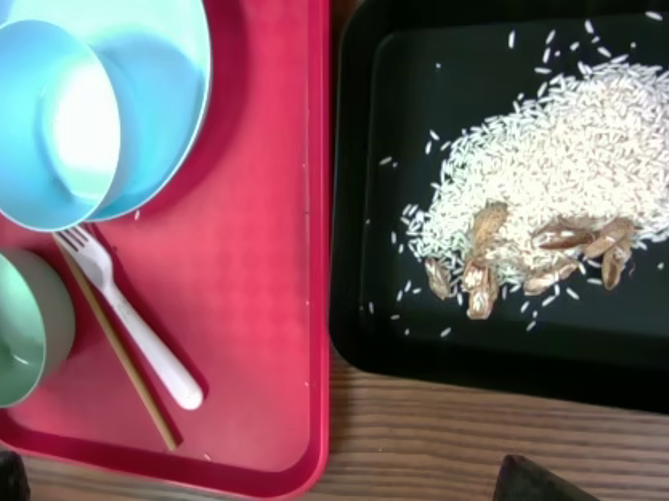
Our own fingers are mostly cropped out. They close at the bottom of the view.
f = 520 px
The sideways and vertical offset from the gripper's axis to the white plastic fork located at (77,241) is 12.9 cm to the left and 5.0 cm down.
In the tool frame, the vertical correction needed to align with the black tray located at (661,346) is 6.3 cm down.
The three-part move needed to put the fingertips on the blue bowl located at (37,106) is 15.3 cm to the left, 3.7 cm up and 29.9 cm forward.
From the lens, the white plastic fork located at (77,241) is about 36.3 cm away.
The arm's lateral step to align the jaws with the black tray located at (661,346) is 20.1 cm to the right.
